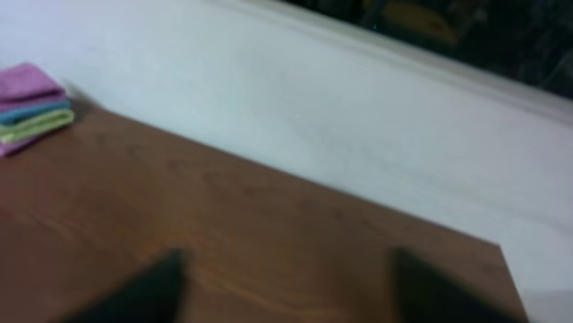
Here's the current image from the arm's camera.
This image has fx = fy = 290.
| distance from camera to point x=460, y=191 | 0.698 m |
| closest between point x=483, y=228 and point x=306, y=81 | point x=306, y=81 |
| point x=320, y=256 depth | 0.628 m |
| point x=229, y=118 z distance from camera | 0.742 m |
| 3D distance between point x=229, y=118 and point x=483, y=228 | 0.713 m |
